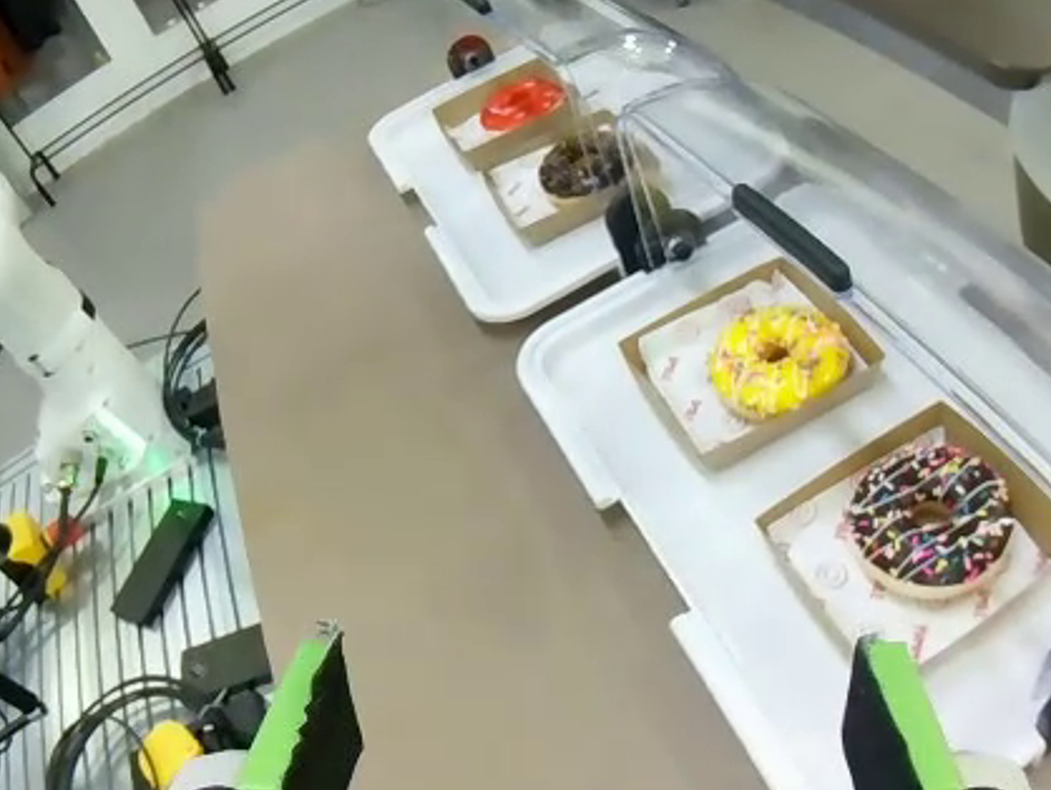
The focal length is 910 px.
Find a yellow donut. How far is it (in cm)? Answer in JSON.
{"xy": [783, 358], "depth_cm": 60.9}
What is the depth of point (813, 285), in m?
0.625
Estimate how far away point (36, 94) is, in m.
3.800
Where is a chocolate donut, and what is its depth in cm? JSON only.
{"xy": [929, 514], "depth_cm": 47.9}
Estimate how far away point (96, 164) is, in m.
3.945
